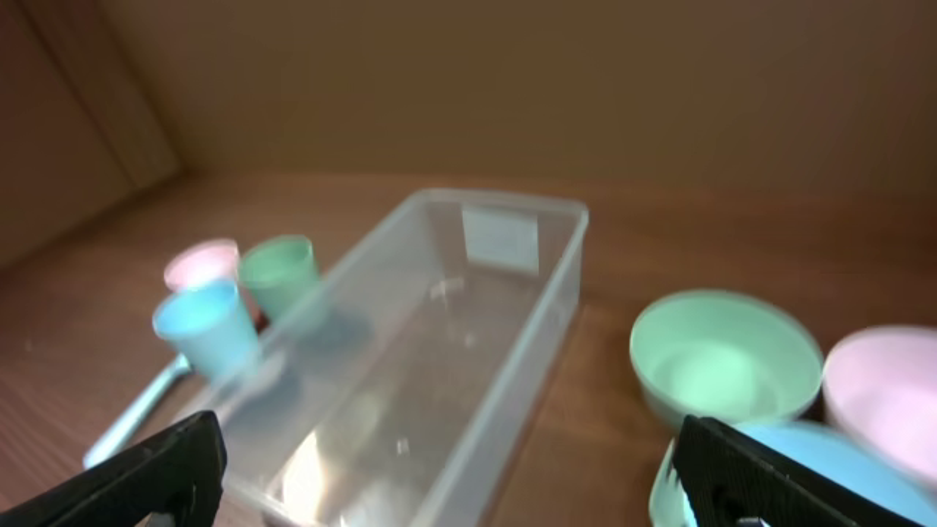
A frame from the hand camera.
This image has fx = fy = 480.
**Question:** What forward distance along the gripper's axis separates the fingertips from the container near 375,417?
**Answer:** The container near 375,417: 23.3 centimeters.

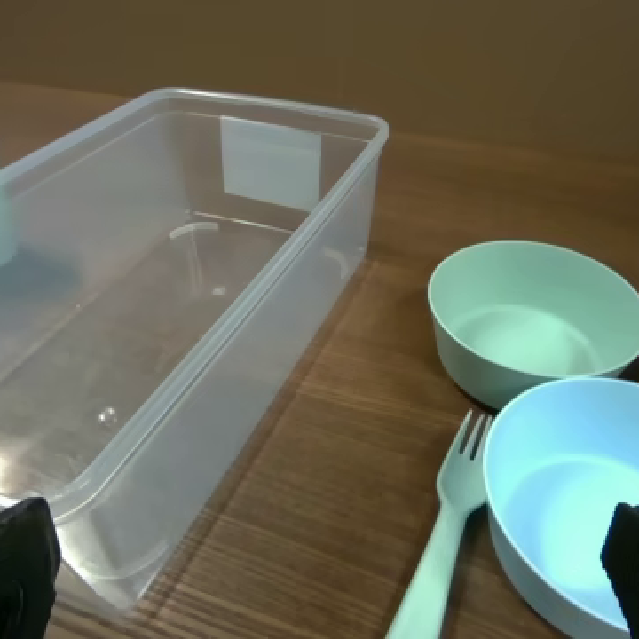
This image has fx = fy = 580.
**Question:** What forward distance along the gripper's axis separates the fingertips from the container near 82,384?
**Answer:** The container near 82,384: 21.0 centimeters.

